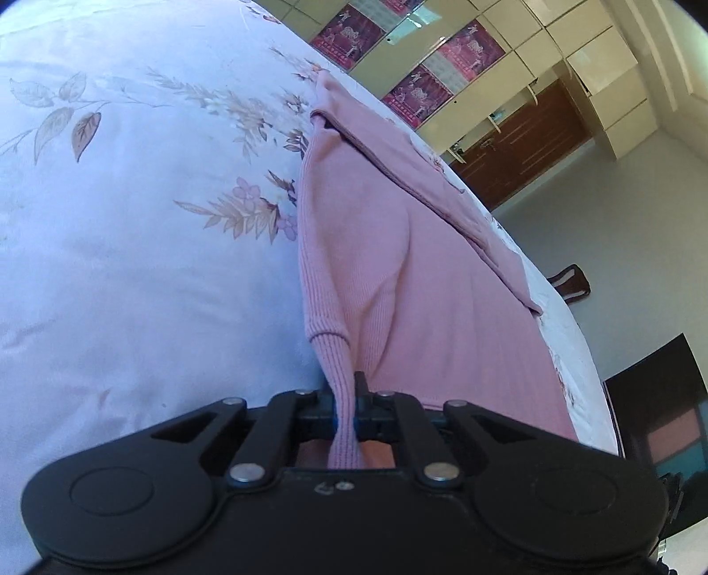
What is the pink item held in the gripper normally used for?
wearing on the upper body
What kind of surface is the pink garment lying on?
a white floral sheet
How far is the point at (164, 169) away from the point at (522, 137)?
358.8 centimeters
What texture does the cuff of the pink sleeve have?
ribbed
How much distance separates the camera from the pink knit sweater at (398, 266)?
23.7 centimeters
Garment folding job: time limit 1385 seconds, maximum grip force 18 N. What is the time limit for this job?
1385 seconds
Measure the folded sleeve at (421, 186) to the white floral cover at (133, 221), straight line.
35.8 centimeters
